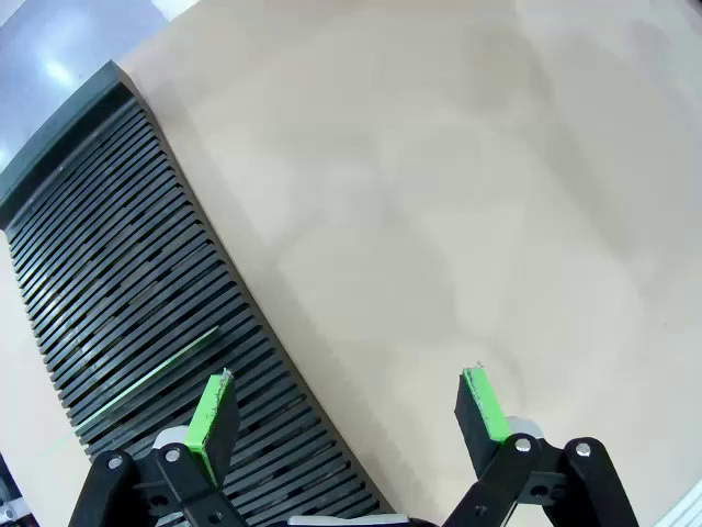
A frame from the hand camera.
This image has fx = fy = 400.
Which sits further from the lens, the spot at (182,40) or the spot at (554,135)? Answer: Probably the spot at (182,40).
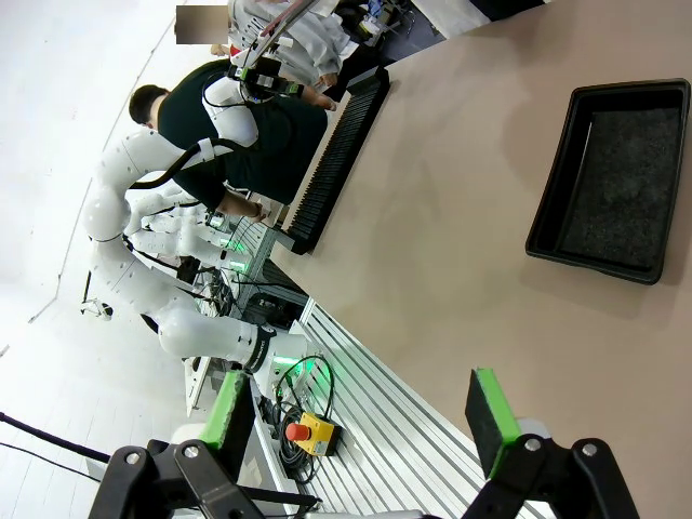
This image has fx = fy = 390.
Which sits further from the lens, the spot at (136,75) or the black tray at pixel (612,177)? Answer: Probably the spot at (136,75).
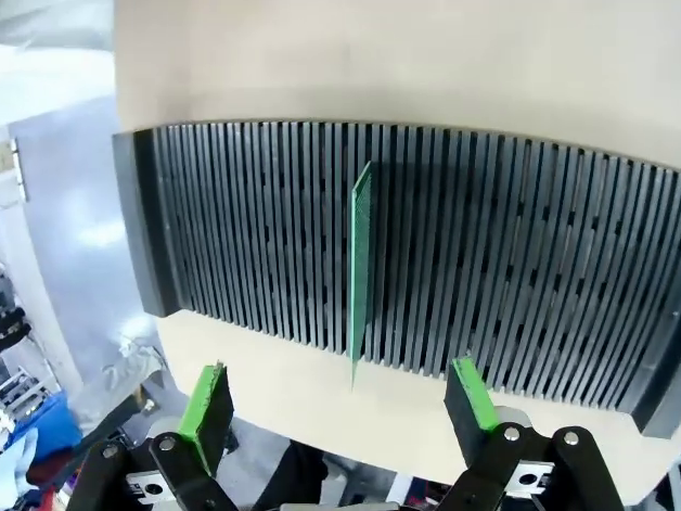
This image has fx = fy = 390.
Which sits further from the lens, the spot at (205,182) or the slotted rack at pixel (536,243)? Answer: Probably the spot at (205,182).
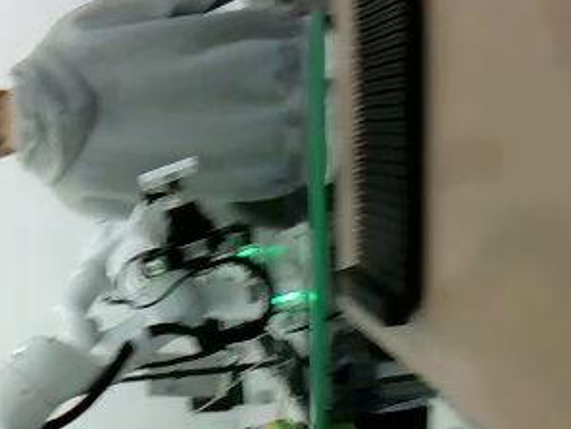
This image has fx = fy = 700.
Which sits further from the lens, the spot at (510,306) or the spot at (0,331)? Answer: Probably the spot at (0,331).
